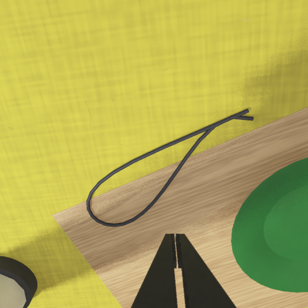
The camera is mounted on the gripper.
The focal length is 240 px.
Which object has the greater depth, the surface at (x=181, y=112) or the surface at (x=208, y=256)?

the surface at (x=208, y=256)

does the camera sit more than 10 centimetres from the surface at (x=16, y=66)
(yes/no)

yes

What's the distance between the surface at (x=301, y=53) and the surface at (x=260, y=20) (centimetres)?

5.0 centimetres

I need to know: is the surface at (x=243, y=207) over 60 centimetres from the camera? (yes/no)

no

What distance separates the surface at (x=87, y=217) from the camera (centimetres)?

29.2 centimetres

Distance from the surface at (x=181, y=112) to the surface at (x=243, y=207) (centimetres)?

12.5 centimetres

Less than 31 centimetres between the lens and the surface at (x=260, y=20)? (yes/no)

yes

